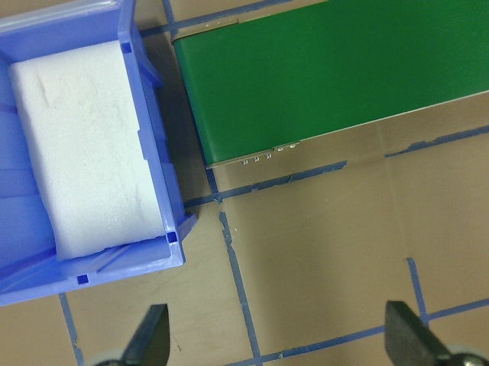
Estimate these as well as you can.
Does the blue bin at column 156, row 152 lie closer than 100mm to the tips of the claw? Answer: no
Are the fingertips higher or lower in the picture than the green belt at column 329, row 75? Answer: Lower.
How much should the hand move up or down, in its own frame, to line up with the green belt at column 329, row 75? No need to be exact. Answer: Up: 0.16m.
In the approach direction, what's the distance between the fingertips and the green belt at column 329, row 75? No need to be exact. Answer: About 0.27m.
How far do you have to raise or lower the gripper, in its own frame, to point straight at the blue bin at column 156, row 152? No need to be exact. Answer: Up: 0.07m.
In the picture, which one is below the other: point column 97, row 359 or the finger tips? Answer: Point column 97, row 359.
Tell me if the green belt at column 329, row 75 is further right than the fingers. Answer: yes
